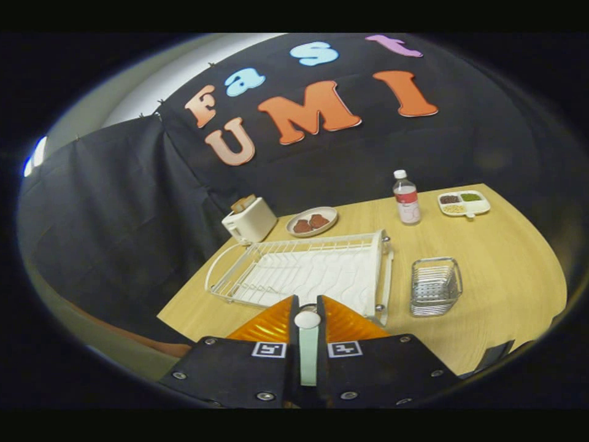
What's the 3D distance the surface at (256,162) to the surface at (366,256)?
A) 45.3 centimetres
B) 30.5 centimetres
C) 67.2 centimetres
C
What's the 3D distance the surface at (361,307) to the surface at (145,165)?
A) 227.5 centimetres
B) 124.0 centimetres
B
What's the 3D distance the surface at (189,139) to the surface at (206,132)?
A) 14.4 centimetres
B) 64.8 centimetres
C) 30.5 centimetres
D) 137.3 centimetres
A
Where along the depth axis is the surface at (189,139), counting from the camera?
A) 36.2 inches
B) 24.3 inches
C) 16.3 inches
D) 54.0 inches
A
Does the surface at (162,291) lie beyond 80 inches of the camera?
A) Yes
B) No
B
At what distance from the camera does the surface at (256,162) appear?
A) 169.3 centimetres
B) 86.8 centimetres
B
